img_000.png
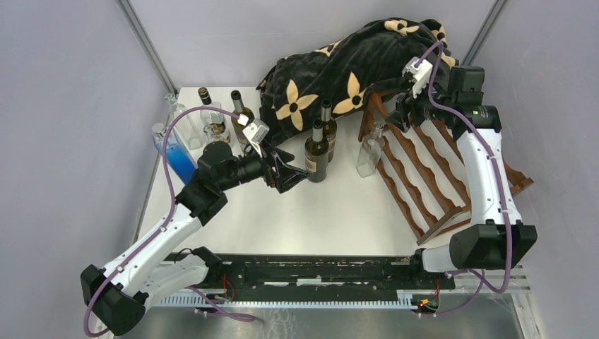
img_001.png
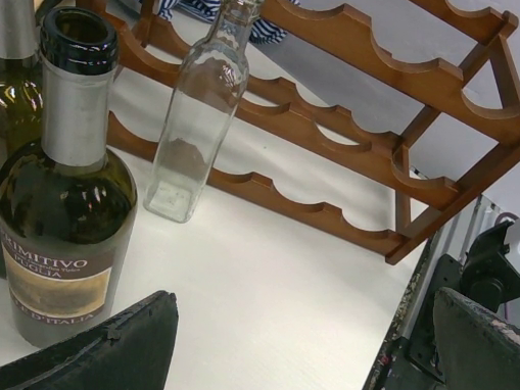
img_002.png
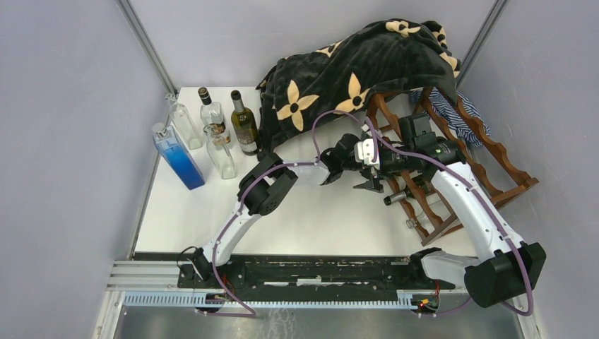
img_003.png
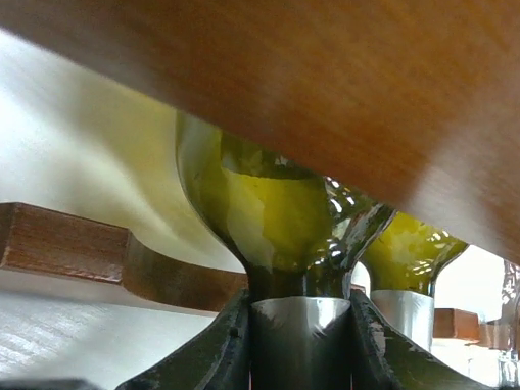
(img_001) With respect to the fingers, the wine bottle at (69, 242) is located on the left.
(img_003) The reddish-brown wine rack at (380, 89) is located 0.11 meters from the end effector's fingertips.
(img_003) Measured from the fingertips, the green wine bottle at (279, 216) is 0.05 meters away.
